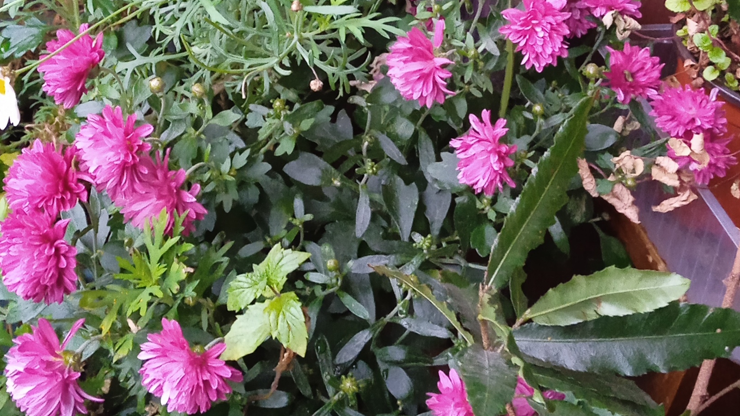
**quick q: the magenta chrysanthemum flower seen at [36, 256] under 700 millimetres from the cam?**
yes

**quick q: pixel [213, 142] under 250 millimetres from the cam?**
no

**quick q: the green leaf seen at [643, 339] under 600 millimetres from the cam?**
yes

**quick q: pixel [158, 213] under 900 millimetres from the cam?**
yes

**quick q: pixel [306, 7] under 1000 millimetres from the cam?**
yes

**quick q: pixel [219, 50] under 1000 millimetres from the cam?**
yes

**Calculate the distance from the magenta chrysanthemum flower seen at [36, 256] to the green leaf seen at [643, 339].**
Somewhere around 245 millimetres.

